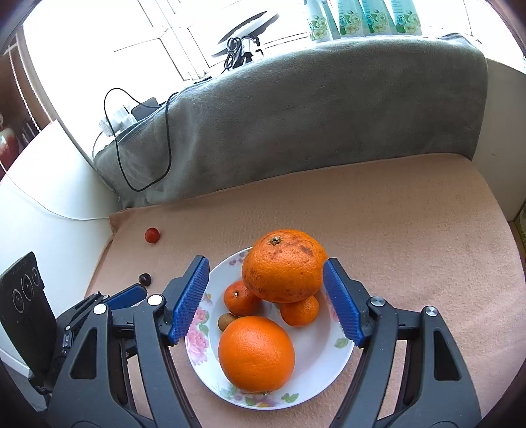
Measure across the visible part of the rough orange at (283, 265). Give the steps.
Physical size ≈ 6.2 cm
Edge pixels: (276, 303), (291, 229)
Size in pixels = √((291 − 276)² + (303 − 229)²) = 76 px
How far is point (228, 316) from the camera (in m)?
0.191
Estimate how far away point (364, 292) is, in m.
0.078
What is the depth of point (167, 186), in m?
0.375
